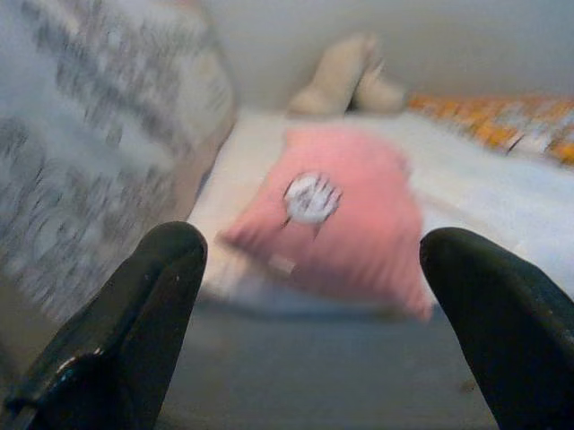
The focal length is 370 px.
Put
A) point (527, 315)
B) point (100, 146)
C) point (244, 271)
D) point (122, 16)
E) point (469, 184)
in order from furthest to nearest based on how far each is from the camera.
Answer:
1. point (469, 184)
2. point (122, 16)
3. point (244, 271)
4. point (100, 146)
5. point (527, 315)

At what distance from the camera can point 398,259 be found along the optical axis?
0.46 meters

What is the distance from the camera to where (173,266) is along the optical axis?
8.0cm

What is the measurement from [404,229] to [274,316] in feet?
0.75

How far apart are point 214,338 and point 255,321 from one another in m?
0.07

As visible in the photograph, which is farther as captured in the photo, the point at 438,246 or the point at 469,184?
the point at 469,184

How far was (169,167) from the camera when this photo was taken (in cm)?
61.3

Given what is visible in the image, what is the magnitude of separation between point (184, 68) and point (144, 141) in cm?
37.0

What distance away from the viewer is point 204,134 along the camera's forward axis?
84.9 cm

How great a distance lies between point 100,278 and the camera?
0.42 m

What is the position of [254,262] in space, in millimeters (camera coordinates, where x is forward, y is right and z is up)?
(464, -47, -57)

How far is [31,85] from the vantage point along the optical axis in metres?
0.40

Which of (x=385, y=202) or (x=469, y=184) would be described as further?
(x=469, y=184)

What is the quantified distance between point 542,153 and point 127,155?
39.27 inches

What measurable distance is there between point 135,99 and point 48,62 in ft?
0.50

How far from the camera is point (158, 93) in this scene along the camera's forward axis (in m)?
0.66

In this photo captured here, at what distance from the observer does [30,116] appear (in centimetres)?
38.9

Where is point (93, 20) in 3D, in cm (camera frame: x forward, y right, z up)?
(55.6, -30.3, 30.3)

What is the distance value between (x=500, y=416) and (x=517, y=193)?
33.30 inches

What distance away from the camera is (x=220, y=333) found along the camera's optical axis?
0.56 metres

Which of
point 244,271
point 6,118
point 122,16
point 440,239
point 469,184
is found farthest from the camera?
point 469,184

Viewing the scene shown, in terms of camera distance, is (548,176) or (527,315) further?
(548,176)

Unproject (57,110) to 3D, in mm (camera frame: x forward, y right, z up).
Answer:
(424, -272, 125)
